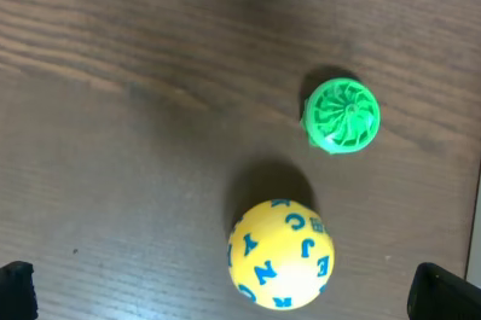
**Question:** Is the green disc toy narrow enough to fit between fingers with a 2 cm opening? Return a boolean.
**Answer:** False

**Question:** To place the yellow ball at the green disc toy, would a person move it down or up in the picture?
**Answer:** Up

**Question:** Is the yellow ball wider than 10 cm across? Return a boolean.
**Answer:** False

